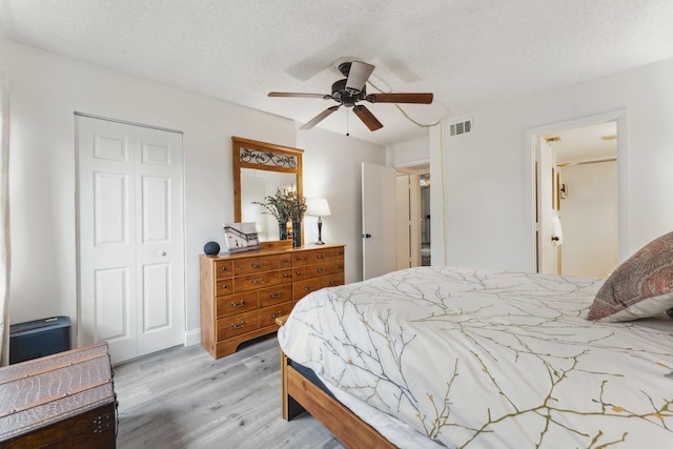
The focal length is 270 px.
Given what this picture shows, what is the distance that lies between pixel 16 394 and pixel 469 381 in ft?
6.23

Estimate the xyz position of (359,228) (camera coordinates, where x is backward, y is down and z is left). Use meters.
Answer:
(-4.43, 0.07, -0.37)

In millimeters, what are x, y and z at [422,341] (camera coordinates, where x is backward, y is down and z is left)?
(-999, 426, -313)

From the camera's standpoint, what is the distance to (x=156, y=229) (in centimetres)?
256

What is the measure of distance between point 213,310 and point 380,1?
8.51 feet

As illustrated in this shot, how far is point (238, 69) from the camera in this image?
2.32m

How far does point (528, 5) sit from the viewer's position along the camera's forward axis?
1.66 meters

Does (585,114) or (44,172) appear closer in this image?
(44,172)

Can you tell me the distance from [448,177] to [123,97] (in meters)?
3.56

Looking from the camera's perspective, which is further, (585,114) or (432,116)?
(432,116)

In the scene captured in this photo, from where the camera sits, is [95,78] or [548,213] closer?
[95,78]

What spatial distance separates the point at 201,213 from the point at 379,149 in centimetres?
313

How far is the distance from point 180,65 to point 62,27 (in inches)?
27.1

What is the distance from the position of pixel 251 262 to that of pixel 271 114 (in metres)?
1.81

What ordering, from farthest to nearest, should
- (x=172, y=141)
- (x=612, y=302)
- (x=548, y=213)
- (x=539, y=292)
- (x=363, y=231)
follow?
1. (x=363, y=231)
2. (x=548, y=213)
3. (x=172, y=141)
4. (x=539, y=292)
5. (x=612, y=302)

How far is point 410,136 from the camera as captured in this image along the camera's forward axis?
4.26m

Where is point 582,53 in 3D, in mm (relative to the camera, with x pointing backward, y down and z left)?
(-2160, -1353, -1938)

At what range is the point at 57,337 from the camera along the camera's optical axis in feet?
6.26

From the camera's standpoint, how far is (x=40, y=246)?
203 centimetres

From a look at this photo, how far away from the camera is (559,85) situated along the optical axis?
2.71 metres

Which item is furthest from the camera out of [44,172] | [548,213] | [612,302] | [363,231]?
[363,231]

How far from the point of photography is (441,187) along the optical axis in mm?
3674

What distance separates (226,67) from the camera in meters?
2.29
